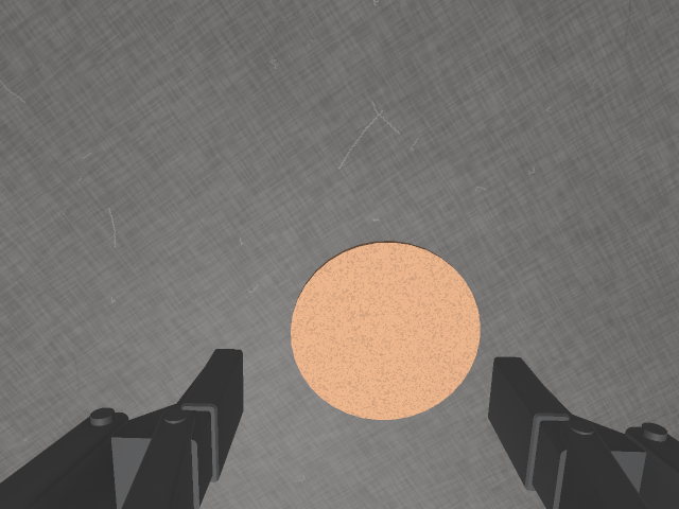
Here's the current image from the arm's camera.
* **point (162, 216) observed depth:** 22.4 centimeters
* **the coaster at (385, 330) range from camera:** 23.3 centimeters
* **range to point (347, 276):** 22.7 centimeters
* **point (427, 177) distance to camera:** 22.1 centimeters
